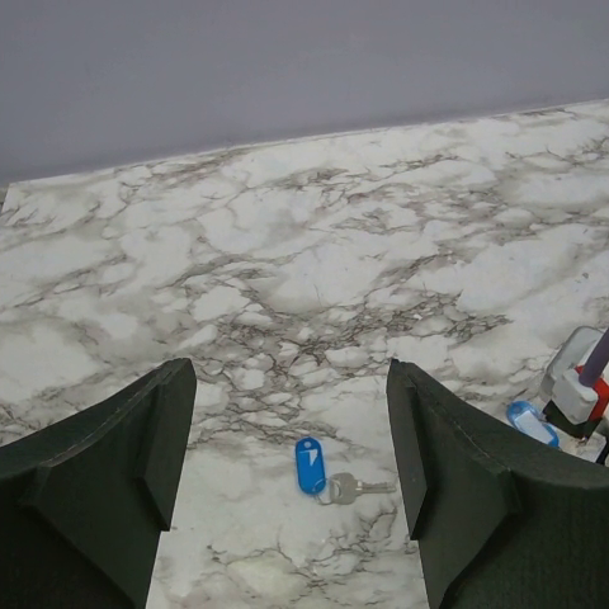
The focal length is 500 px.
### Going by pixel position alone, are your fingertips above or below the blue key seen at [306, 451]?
above

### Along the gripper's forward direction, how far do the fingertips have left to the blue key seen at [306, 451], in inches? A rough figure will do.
around 4 in

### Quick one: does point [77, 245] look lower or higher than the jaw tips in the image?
higher

